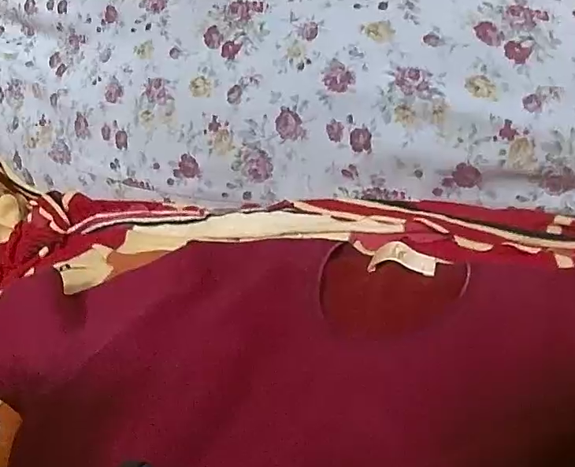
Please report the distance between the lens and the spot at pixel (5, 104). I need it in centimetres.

57.8 cm

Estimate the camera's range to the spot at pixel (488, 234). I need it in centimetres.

34.8 cm

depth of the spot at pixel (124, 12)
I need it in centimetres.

50.6 cm

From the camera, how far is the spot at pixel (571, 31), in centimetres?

33.7 cm

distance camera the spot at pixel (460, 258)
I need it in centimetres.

33.3 cm

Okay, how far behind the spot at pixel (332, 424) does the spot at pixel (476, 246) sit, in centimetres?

14.3 cm

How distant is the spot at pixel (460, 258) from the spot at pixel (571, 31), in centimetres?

22.8 cm

